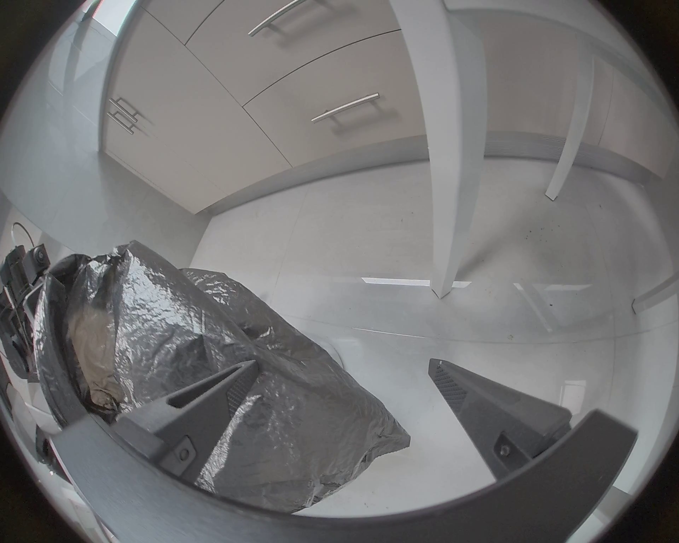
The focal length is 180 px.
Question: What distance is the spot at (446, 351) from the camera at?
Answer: 269 mm.

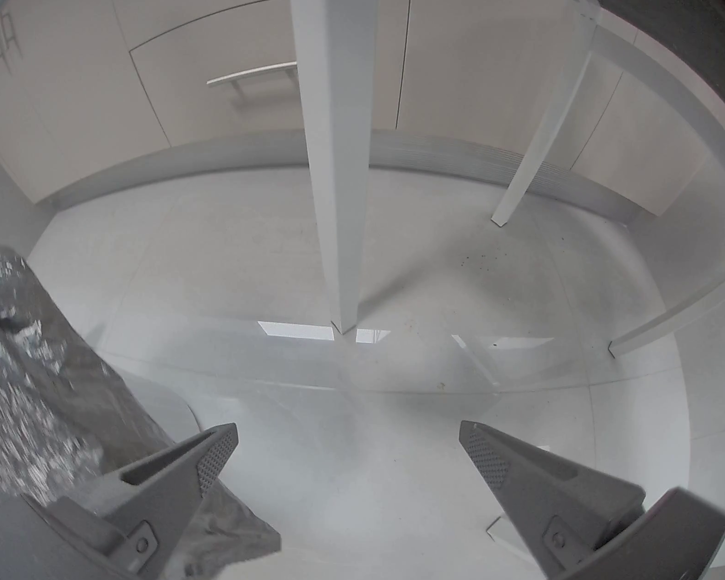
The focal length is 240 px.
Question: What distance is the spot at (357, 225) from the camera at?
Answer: 154 mm.

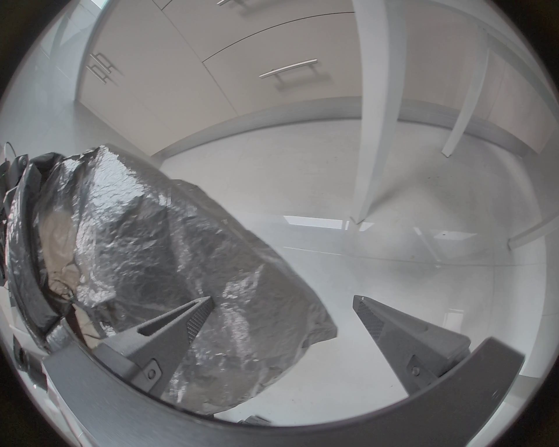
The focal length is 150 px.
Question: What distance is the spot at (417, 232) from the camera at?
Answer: 260 mm.

